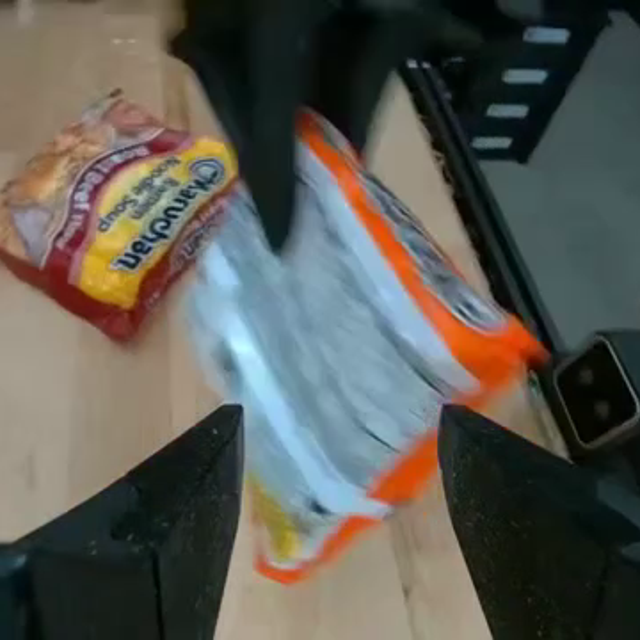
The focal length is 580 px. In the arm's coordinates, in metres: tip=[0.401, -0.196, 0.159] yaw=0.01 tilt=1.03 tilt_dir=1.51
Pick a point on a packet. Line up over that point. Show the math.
Packet: at (96, 224)
Going straight down, the gripper lands at: (263, 622)
Gap right in the image ≈ -0.101 m
Gap up in the image ≈ 0.189 m
Image right, in the arm's axes = (cos(yaw), sin(yaw)) = (cos(0.01), sin(0.01)) = (1.000, 0.010)
Image up, in the arm's axes = (-sin(yaw), cos(yaw)) = (-0.010, 1.000)
Move = gap right × image right + gap up × image up = -0.101 × (1.000, 0.010) + 0.189 × (-0.010, 1.000) = (-0.103, 0.188) m
Target = tip + move = (0.401, -0.196) + (-0.103, 0.188) = (0.298, -0.008) m
Distance to move = √((-0.103)² + 0.188²) = 0.214 m
Lined up already (within 0.02 m)? 0.214 ≥ 0.02, so no
